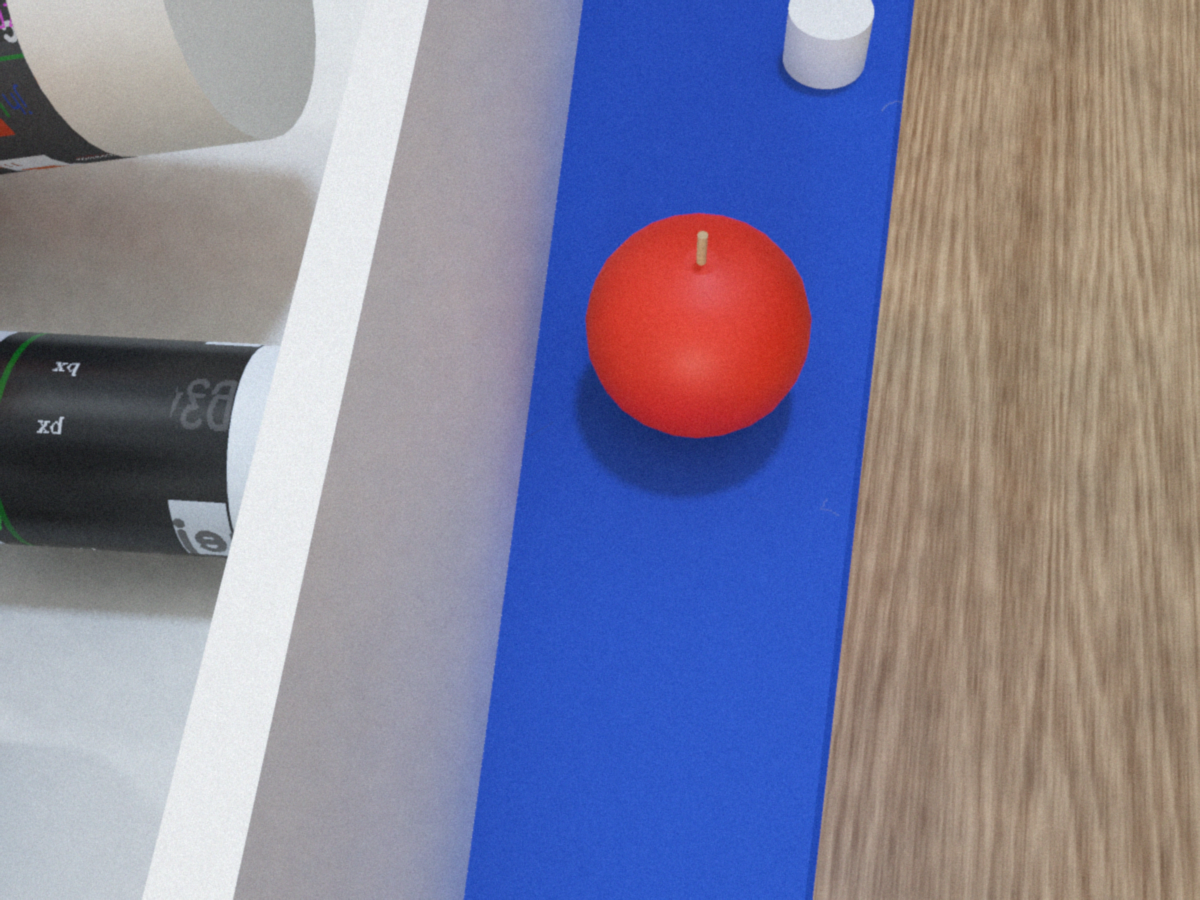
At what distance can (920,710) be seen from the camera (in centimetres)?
97.5

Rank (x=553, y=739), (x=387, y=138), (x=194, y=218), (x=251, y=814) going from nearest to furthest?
(x=251, y=814) → (x=387, y=138) → (x=553, y=739) → (x=194, y=218)

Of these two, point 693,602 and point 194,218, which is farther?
point 194,218

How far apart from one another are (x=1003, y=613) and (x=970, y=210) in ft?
1.30

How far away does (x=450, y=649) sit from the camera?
0.27 metres

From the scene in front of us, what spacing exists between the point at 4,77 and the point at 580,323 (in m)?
0.16

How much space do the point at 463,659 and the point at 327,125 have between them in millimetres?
215

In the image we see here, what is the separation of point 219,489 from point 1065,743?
31.49 inches

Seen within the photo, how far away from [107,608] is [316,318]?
0.19m

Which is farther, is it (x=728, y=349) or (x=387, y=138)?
(x=728, y=349)

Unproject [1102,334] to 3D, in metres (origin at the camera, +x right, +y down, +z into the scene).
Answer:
(0.429, -0.099, 1.139)

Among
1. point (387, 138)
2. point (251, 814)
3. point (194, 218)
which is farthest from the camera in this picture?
point (194, 218)

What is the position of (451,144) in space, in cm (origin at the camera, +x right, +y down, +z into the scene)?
(-2.7, -5.6, 24.3)

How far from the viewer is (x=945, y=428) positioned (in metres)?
1.10

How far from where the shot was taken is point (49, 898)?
310 millimetres

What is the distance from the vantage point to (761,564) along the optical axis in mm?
351

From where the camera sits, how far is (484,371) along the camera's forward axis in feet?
0.97

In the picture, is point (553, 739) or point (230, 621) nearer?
point (230, 621)

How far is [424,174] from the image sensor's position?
8.72 inches

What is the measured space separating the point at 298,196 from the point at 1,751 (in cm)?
18.5

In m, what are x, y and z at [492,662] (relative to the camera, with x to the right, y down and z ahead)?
(-0.027, 0.053, 0.335)

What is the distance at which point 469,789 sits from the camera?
1.014ft

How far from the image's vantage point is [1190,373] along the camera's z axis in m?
1.12
